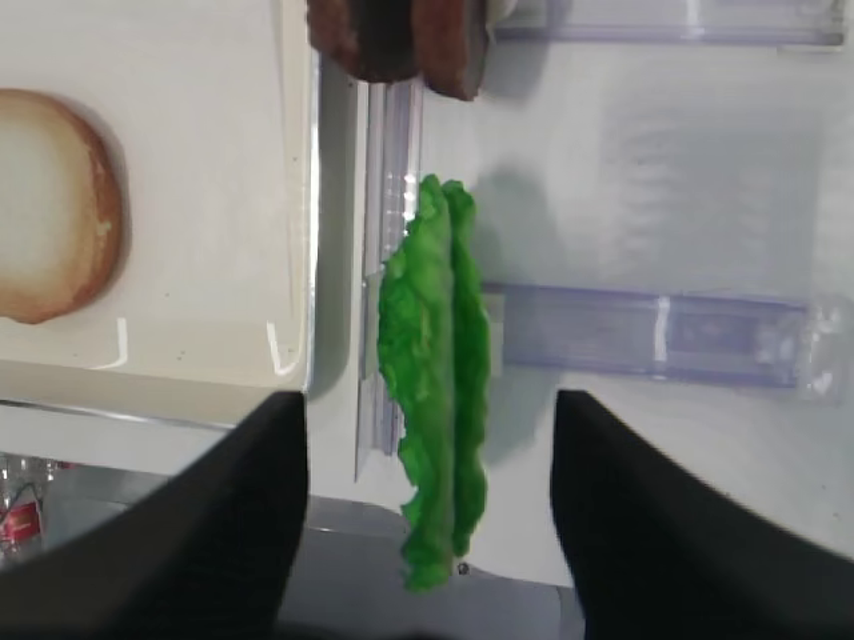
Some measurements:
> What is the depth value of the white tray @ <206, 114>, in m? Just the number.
0.271
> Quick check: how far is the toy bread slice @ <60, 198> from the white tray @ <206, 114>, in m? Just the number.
0.068
